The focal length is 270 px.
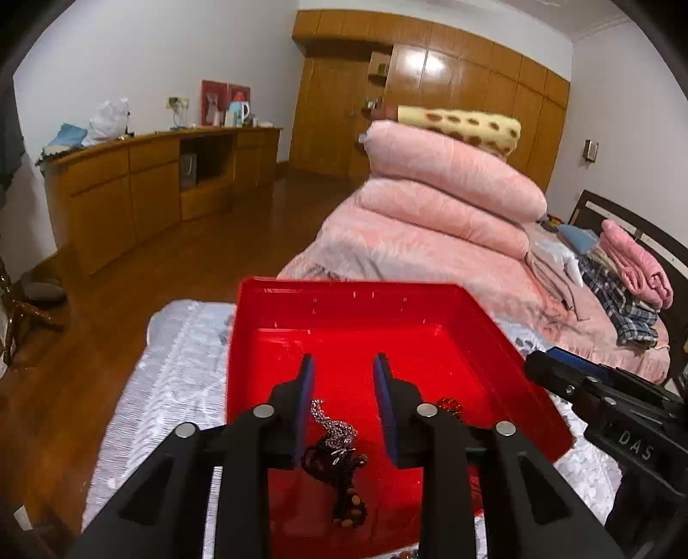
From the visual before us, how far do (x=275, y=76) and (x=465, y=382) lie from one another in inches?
137.64

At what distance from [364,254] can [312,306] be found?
415 millimetres

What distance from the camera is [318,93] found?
9.442 ft

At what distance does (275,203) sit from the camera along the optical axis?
2.05m

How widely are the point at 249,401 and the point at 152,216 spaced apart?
58.50 inches

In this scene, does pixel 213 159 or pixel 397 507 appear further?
pixel 213 159

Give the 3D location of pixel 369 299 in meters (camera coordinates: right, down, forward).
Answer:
(0.026, 0.007, 0.278)

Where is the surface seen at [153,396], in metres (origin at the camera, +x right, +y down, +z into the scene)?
(-0.166, 0.091, 0.173)

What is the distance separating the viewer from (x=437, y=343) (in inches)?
12.06

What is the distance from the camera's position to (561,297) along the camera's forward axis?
0.63m

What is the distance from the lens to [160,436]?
14.7 centimetres

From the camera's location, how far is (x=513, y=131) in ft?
2.06

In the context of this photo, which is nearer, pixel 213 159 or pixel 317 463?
pixel 317 463

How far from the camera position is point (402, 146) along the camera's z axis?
0.69 m

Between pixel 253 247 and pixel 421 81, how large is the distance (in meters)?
2.64

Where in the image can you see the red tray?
(258, 344)

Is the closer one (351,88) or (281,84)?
(281,84)

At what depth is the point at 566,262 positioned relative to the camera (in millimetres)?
782
